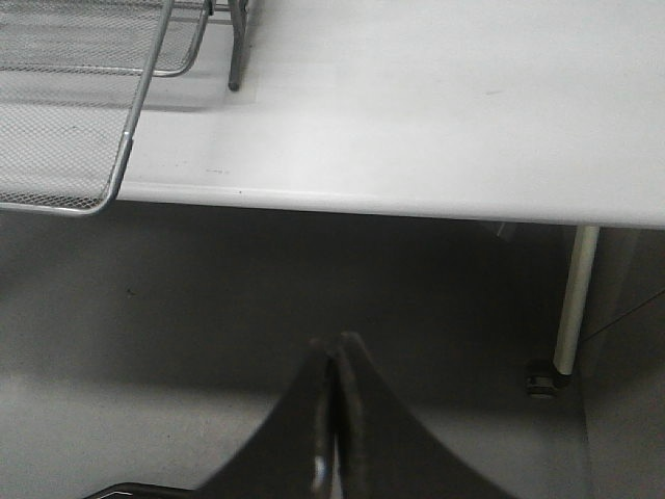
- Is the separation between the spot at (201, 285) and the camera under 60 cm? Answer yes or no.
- No.
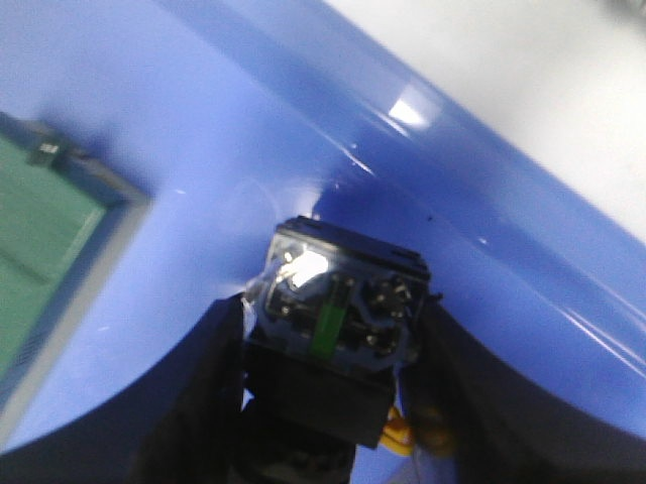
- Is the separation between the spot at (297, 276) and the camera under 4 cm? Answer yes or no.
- No.
